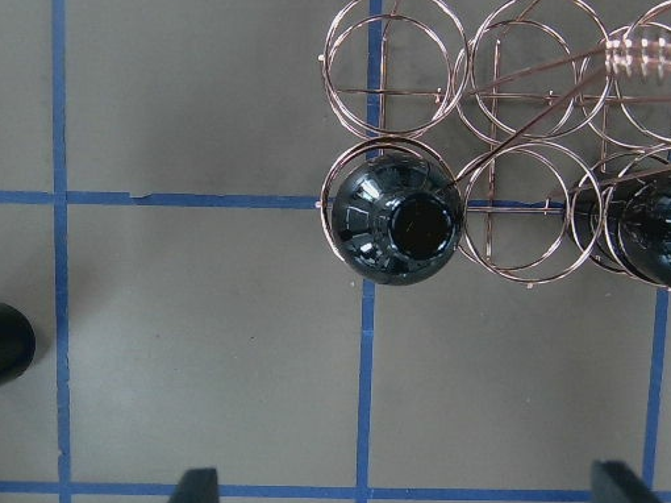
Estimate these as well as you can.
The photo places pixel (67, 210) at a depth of 486 mm.
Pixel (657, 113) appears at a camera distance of 468 mm.
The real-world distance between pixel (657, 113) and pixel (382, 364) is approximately 295 mm.
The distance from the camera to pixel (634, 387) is 489 mm.
